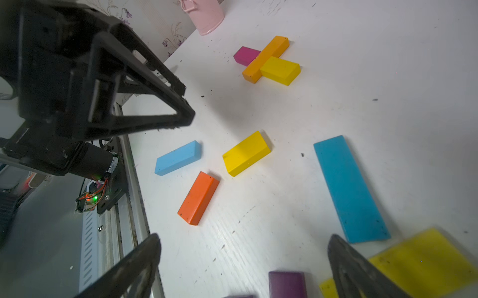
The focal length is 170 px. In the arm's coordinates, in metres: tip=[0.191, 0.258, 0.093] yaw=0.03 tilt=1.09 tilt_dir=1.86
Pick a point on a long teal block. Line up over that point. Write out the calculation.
Long teal block: pixel (349, 188)
Spot straight below the gripper: (281, 252)
Error right in the picture ≈ 0.070 m
Error up in the picture ≈ 0.044 m
Picture right, in the arm's axes = (cos(yaw), sin(yaw)) = (cos(0.03), sin(0.03)) = (1.000, 0.030)
Picture up, in the arm's axes = (-sin(yaw), cos(yaw)) = (-0.030, 1.000)
Move = error right × picture right + error up × picture up = 0.070 × (1.000, 0.030) + 0.044 × (-0.030, 1.000) = (0.069, 0.046) m
Goal = tip + move = (0.191, 0.258) + (0.069, 0.046) = (0.260, 0.304) m
Distance to move = √(0.069² + 0.046²) = 0.083 m
Already lined up (within 0.02 m)? 0.083 ≥ 0.02, so no
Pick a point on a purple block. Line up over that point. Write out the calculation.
Purple block: pixel (287, 284)
Spot straight below the gripper: (281, 252)
Error right in the picture ≈ 0.004 m
Error up in the picture ≈ -0.022 m
Picture right, in the arm's axes = (cos(yaw), sin(yaw)) = (cos(0.03), sin(0.03)) = (1.000, 0.030)
Picture up, in the arm's axes = (-sin(yaw), cos(yaw)) = (-0.030, 1.000)
Move = error right × picture right + error up × picture up = 0.004 × (1.000, 0.030) + (-0.022) × (-0.030, 1.000) = (0.005, -0.022) m
Goal = tip + move = (0.191, 0.258) + (0.005, -0.022) = (0.196, 0.236) m
Distance to move = √(0.005² + (-0.022)²) = 0.023 m
Already lined up (within 0.02 m)? 0.023 ≥ 0.02, so no
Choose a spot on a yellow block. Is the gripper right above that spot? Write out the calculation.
Yellow block: pixel (424, 260)
Spot straight below the gripper: (281, 252)
Error right in the picture ≈ 0.098 m
Error up in the picture ≈ -0.006 m
Picture right, in the arm's axes = (cos(yaw), sin(yaw)) = (cos(0.03), sin(0.03)) = (1.000, 0.030)
Picture up, in the arm's axes = (-sin(yaw), cos(yaw)) = (-0.030, 1.000)
Move = error right × picture right + error up × picture up = 0.098 × (1.000, 0.030) + (-0.006) × (-0.030, 1.000) = (0.098, -0.003) m
Goal = tip + move = (0.191, 0.258) + (0.098, -0.003) = (0.289, 0.255) m
Distance to move = √(0.098² + (-0.003)²) = 0.098 m
Lined up (within 0.02 m)? 0.098 ≥ 0.02, so no
